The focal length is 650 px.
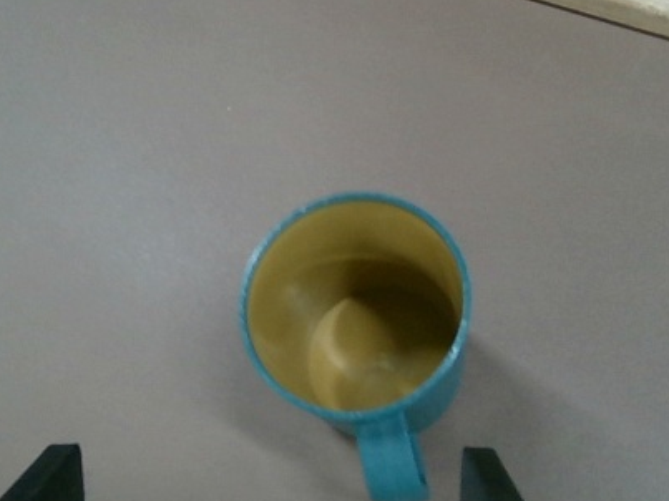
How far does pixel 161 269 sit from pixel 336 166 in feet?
0.373

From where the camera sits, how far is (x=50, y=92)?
0.429m

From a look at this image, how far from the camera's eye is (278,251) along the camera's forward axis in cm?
25.0

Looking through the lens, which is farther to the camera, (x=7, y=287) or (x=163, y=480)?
(x=7, y=287)

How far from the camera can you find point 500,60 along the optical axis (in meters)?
0.371

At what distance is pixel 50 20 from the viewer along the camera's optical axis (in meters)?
0.457

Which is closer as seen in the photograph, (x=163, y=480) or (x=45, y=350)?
(x=163, y=480)

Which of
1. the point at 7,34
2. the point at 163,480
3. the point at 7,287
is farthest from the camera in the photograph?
the point at 7,34

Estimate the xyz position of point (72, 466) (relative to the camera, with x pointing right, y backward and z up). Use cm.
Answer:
(-5.9, -14.3, -4.9)

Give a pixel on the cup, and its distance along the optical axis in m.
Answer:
(354,324), 0.323 m

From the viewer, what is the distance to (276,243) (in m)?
0.246

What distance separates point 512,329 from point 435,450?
67 millimetres

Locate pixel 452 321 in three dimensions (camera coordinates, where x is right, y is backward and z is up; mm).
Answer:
(56, -309, -34)

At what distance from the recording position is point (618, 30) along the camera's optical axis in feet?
1.195

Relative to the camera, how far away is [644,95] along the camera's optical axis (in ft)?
1.133

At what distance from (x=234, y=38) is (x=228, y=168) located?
0.098 metres

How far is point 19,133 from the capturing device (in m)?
0.419

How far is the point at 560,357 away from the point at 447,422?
0.060 metres
